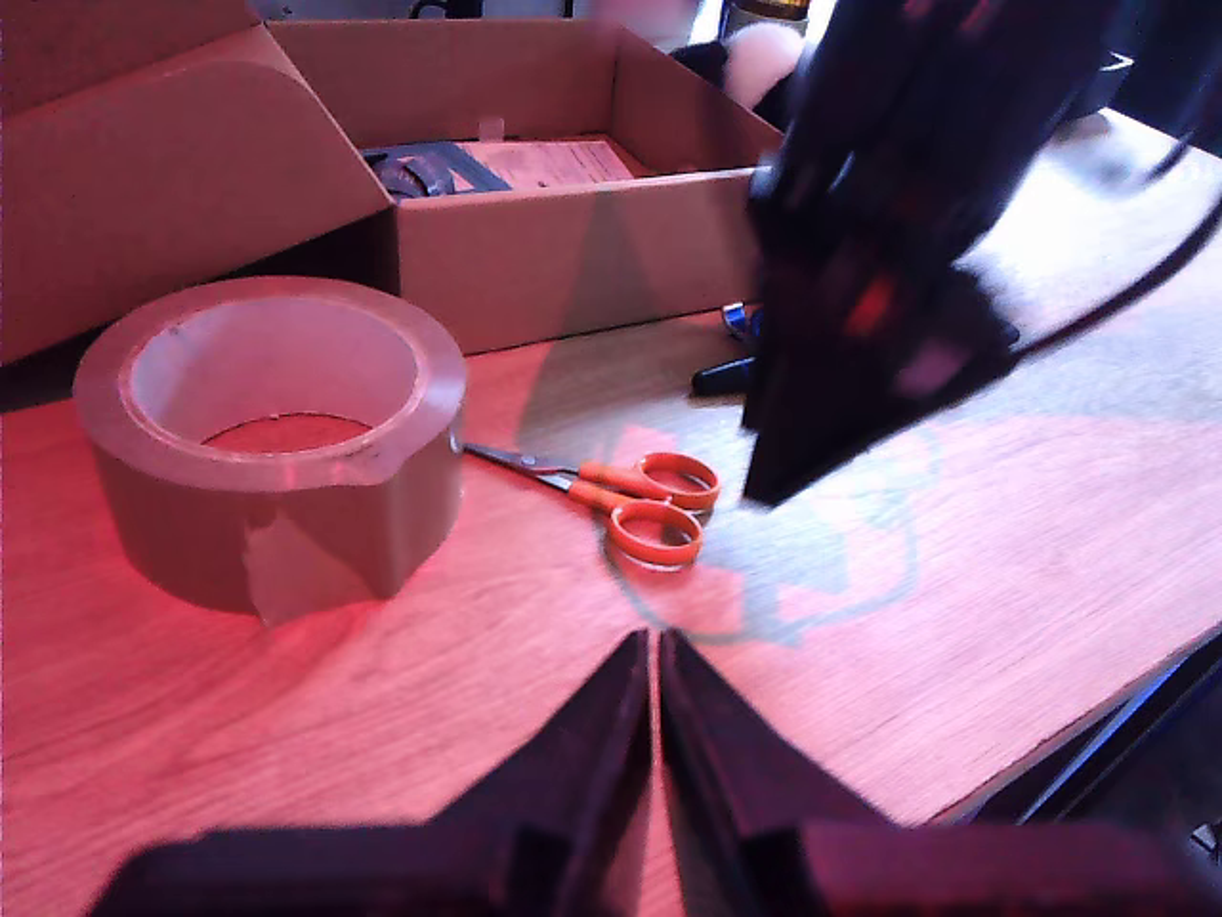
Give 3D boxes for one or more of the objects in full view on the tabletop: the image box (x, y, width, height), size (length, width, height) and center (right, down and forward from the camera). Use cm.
1. brown packing tape roll: [74, 277, 392, 346], [10.1, 10.0, 4.9], [-9.8, -0.5, 26.9] cm

